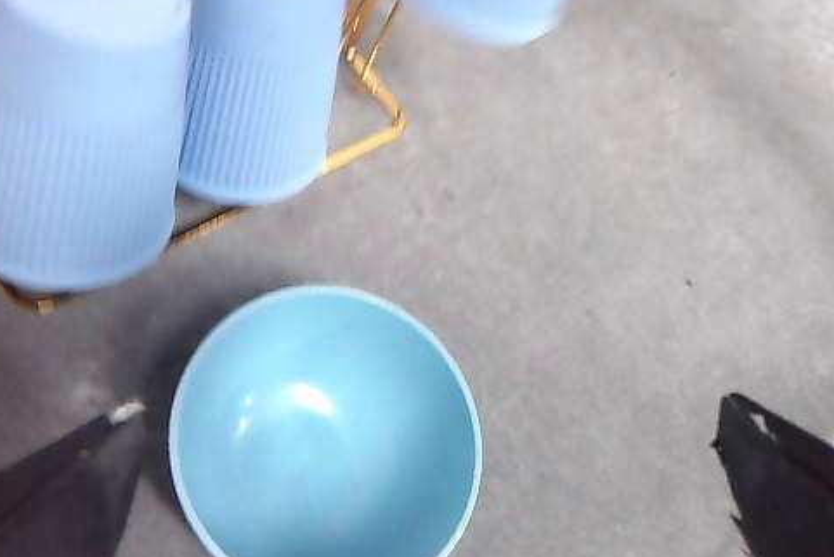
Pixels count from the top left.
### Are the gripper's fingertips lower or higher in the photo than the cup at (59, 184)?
lower

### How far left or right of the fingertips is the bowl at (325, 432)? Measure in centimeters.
left by 4.8 cm

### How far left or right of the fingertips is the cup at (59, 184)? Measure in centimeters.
left by 12.3 cm

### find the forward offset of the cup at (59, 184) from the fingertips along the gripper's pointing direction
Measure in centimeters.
14.4 cm

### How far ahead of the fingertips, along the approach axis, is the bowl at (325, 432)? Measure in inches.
7.2 in

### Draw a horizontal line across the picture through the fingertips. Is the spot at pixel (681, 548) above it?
no

